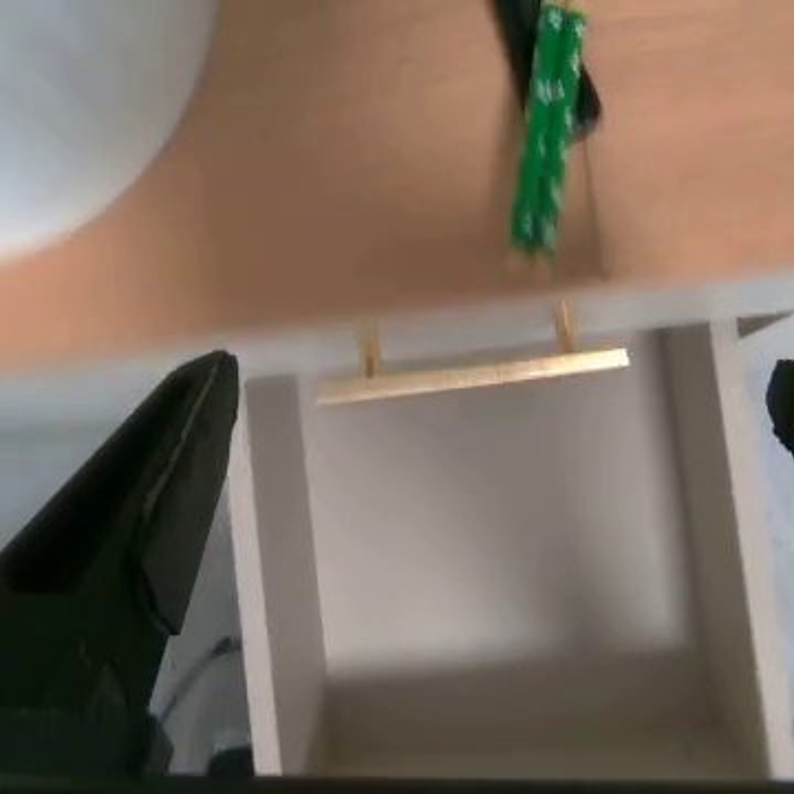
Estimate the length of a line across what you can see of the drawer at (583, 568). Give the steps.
True size: about 32.8 cm
Endpoints: (241, 608), (769, 547)
Size in pixels = sqrt((769 - 241)^2 + (608 - 547)^2) = 532 px
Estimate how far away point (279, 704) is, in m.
0.474
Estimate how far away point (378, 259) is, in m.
0.206
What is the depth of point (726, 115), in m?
0.203
